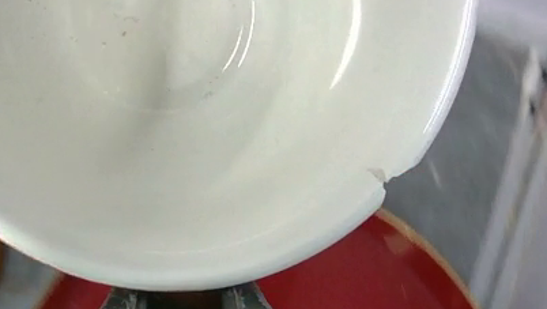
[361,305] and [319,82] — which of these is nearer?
[319,82]

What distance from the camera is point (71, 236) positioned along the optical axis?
0.358 feet

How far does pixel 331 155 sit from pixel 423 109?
0.02m

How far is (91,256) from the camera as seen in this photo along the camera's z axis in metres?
0.11

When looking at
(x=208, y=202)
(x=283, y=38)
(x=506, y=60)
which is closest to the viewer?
(x=208, y=202)

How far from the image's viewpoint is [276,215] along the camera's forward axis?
125 millimetres

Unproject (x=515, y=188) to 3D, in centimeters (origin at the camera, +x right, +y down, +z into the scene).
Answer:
(16.3, 2.5, 42.7)

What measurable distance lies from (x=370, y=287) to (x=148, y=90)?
0.897 feet

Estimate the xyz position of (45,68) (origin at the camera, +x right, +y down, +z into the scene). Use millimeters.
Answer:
(-54, -20, 135)

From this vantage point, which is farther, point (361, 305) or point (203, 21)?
point (361, 305)

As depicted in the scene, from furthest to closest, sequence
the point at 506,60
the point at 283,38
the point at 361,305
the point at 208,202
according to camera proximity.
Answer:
the point at 506,60, the point at 361,305, the point at 283,38, the point at 208,202

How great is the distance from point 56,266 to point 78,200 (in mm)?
18

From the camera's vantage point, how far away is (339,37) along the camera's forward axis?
0.469 ft

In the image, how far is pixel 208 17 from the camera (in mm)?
156

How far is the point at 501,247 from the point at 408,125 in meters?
0.33

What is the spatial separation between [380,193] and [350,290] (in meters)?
0.28

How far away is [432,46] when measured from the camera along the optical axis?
12.2 centimetres

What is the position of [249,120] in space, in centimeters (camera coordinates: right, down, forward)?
(-0.6, -0.8, 14.9)

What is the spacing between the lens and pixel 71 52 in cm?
14.3

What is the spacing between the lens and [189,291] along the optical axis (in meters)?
0.12

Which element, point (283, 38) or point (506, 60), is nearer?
point (283, 38)

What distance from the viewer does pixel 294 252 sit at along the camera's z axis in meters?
0.12
